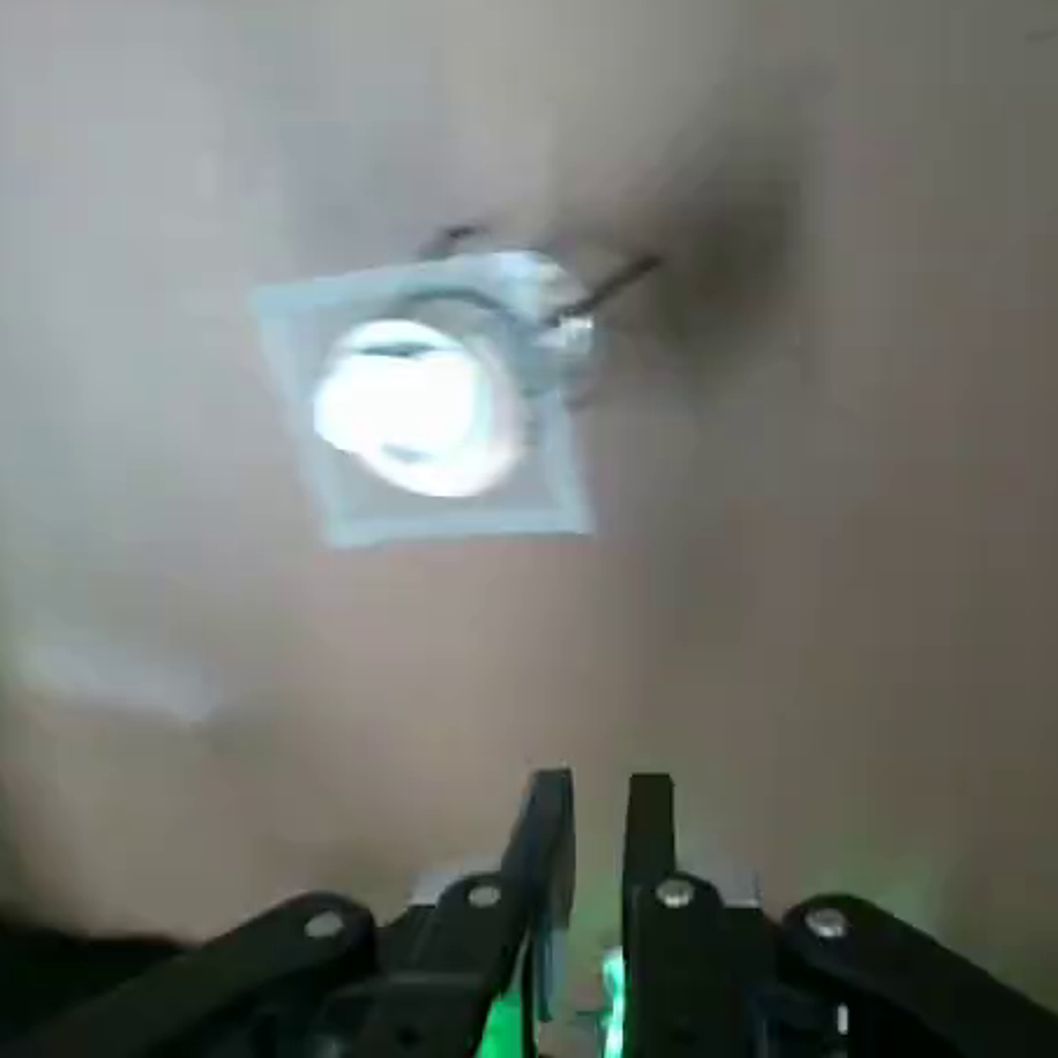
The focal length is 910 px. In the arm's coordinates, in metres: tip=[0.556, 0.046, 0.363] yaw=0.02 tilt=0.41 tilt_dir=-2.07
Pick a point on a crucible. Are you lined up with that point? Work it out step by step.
Crucible: pixel (415, 403)
Spot straight below the gripper: (784, 301)
Offset right in the image ≈ -0.141 m
Offset up in the image ≈ -0.015 m
Image right, in the arm's axes = (cos(yaw), sin(yaw)) = (cos(0.02), sin(0.02)) = (1.000, 0.020)
Image up, in the arm's axes = (-sin(yaw), cos(yaw)) = (-0.020, 1.000)
Move = offset right × image right + offset up × image up = -0.141 × (1.000, 0.020) + (-0.015) × (-0.020, 1.000) = (-0.141, -0.018) m
Goal = tip + move = (0.556, 0.046) + (-0.141, -0.018) = (0.415, 0.028) m
Distance to move = √((-0.141)² + (-0.018)²) = 0.142 m
Lined up (within 0.02 m)? 0.142 ≥ 0.02, so no
